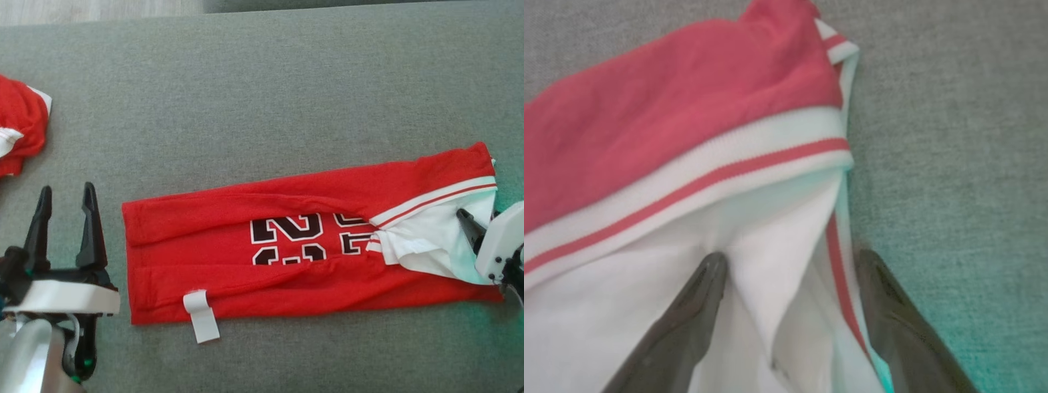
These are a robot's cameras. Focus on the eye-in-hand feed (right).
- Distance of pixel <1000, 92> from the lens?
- 102 millimeters
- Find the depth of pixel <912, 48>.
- 110 millimeters
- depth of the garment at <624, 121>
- 110 millimeters
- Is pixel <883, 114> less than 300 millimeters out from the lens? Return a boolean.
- true
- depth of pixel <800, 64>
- 100 millimeters
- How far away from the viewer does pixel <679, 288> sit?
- 97 millimeters
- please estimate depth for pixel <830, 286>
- 94 millimeters
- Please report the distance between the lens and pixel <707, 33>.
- 108 millimeters
